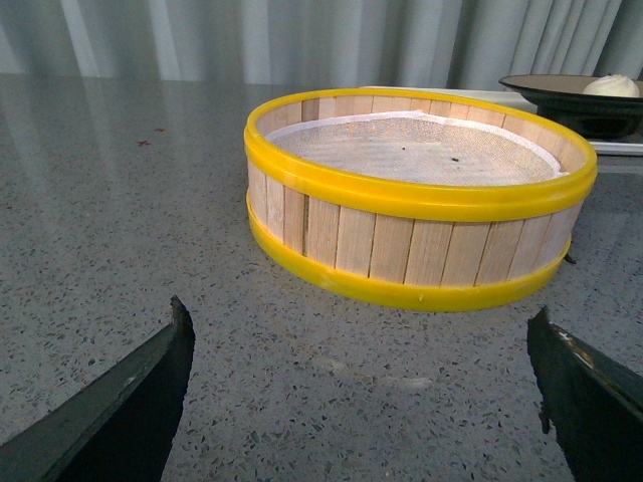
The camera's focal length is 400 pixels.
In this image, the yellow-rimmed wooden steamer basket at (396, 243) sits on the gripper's right.
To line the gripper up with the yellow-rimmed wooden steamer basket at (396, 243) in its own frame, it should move 2.6 centimetres to the right and 2.2 centimetres down.
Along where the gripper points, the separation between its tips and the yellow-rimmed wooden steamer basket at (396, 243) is 8.4 centimetres.
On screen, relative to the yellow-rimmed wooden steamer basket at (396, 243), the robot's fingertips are lower.
